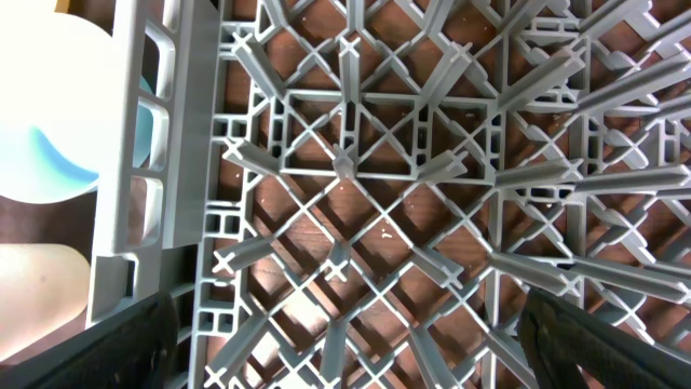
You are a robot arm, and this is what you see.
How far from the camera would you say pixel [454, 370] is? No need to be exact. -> Roughly 241 millimeters from the viewpoint.
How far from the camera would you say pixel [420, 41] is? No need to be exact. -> Roughly 253 millimeters from the viewpoint.
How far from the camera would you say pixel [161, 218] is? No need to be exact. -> Roughly 198 millimeters from the viewpoint.
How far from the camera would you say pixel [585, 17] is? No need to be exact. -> Roughly 241 millimeters from the viewpoint.
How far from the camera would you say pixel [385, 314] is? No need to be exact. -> Roughly 255 millimeters from the viewpoint.
